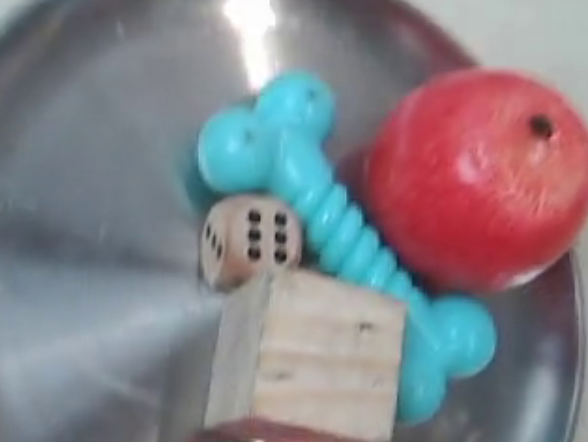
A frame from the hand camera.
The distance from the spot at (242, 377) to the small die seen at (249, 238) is five centimetres.
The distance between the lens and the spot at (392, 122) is thirty-five centimetres.
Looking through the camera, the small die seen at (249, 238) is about thirty-two centimetres away.
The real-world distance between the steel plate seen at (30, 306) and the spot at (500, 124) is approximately seventeen centimetres.
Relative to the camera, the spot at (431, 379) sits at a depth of thirty-four centimetres.
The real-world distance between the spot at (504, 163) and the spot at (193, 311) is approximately twelve centimetres.
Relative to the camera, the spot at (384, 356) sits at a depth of thirty-one centimetres.
